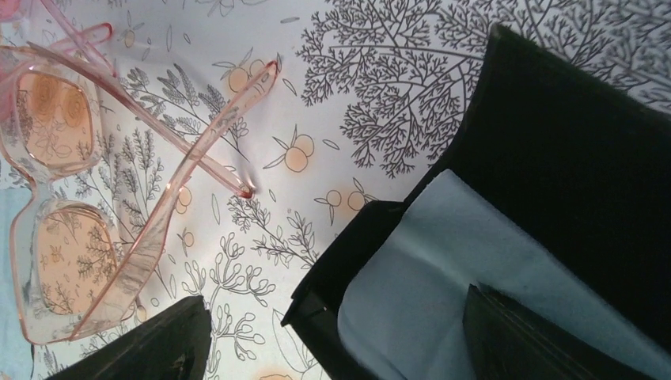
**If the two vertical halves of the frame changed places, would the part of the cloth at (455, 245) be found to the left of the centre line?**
yes

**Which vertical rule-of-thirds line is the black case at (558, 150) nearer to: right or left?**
right

